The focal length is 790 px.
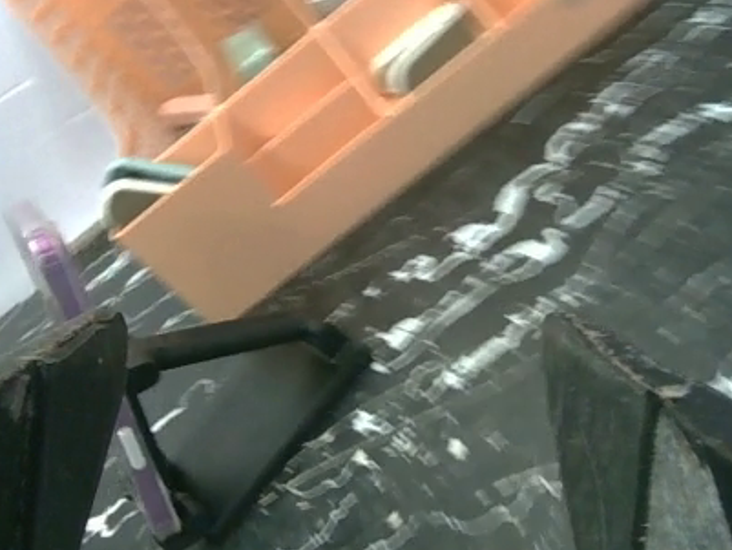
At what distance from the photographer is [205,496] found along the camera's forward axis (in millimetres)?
382

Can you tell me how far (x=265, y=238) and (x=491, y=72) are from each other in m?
0.16

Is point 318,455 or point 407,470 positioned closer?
point 407,470

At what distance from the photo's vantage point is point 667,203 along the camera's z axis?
33.6 cm

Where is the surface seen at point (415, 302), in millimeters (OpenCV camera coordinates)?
(25, 13, 397)

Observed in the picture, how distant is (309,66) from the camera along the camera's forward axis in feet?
1.59

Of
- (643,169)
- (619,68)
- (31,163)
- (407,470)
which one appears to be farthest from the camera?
(31,163)

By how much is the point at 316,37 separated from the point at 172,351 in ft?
0.72

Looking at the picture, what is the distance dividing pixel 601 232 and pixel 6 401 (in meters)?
0.29

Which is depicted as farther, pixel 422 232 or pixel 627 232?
pixel 422 232

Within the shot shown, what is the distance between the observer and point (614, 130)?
1.282 feet

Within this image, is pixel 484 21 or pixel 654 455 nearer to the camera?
pixel 654 455

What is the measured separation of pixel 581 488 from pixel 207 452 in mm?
308

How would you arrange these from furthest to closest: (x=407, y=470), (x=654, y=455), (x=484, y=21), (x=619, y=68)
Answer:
(x=484, y=21)
(x=619, y=68)
(x=407, y=470)
(x=654, y=455)

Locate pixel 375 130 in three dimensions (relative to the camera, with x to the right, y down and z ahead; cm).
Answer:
(0.5, -8.4, 45.4)

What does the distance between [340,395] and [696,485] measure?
30.2 cm

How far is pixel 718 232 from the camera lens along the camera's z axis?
0.31m

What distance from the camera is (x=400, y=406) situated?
13.92 inches

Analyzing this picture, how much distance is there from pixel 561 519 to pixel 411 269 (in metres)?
0.17

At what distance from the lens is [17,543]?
0.11 meters

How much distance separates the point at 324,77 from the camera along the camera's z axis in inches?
19.26

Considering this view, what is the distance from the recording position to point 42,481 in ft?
0.37

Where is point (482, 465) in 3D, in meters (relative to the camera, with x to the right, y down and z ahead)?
(0.044, 0.072, 0.305)
